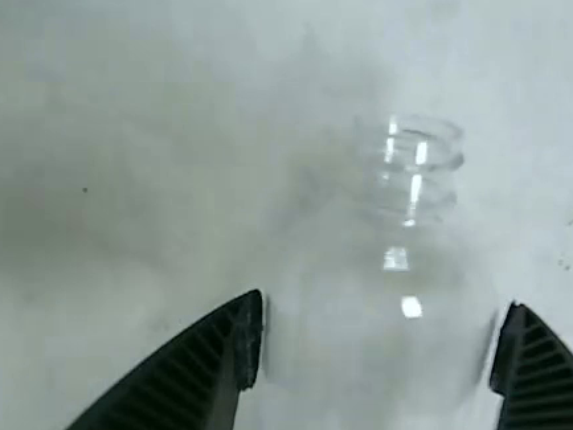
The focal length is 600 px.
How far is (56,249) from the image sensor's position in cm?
13.9

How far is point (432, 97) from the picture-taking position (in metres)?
0.126

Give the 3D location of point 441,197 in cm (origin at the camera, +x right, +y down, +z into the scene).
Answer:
(3.4, -0.4, 13.2)

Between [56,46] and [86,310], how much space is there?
6.0 centimetres

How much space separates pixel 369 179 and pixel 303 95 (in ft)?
0.076

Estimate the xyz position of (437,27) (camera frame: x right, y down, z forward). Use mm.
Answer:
(30, -38, 122)

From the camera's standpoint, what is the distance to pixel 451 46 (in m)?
0.123

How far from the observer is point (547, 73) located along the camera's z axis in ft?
0.404

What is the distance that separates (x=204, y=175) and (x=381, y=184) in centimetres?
3.9

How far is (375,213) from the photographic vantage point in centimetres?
13.4

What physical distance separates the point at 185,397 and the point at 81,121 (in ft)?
0.209

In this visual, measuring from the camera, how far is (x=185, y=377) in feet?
0.351

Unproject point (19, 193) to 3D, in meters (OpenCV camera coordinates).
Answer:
(-0.059, -0.005, 0.135)

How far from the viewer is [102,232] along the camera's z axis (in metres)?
0.137

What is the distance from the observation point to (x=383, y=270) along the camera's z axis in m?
0.135

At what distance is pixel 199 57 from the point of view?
0.125m

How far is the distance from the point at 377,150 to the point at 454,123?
17mm

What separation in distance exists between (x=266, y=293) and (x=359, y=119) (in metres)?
0.045
